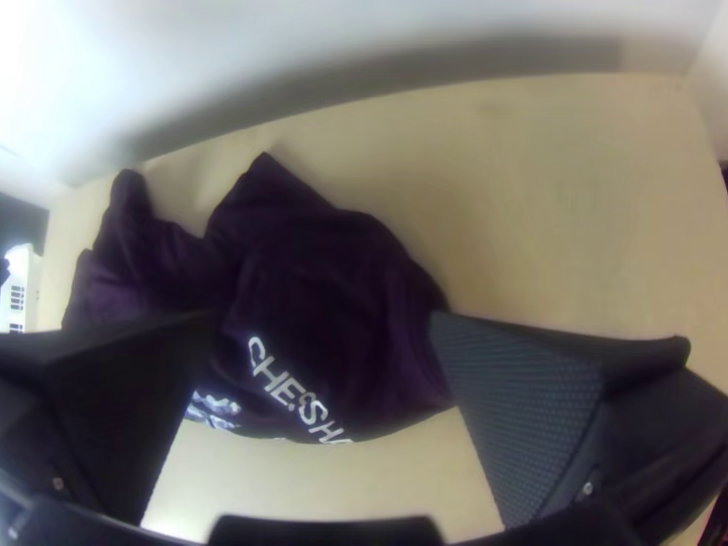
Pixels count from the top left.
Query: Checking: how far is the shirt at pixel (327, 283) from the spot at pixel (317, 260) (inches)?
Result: 1
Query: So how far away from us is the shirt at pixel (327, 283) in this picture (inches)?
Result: 13
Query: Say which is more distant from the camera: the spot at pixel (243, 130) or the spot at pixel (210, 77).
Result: spot at pixel (210, 77)
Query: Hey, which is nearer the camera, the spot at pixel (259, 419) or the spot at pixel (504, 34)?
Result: spot at pixel (259, 419)
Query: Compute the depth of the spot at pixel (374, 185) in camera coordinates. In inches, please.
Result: 14
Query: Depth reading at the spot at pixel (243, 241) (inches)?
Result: 14
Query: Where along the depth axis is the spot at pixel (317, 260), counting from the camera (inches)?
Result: 13
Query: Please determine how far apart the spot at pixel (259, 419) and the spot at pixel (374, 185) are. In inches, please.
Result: 10
